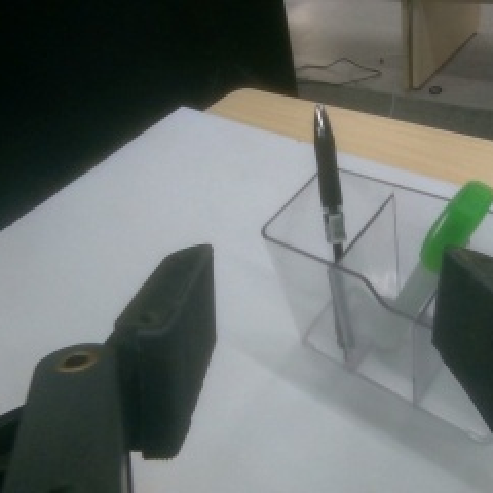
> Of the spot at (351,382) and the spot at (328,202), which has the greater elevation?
the spot at (328,202)
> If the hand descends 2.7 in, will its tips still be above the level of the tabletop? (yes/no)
yes
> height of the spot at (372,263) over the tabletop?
~2.8 in
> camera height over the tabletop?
~9.9 in
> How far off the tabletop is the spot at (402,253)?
~2.4 in
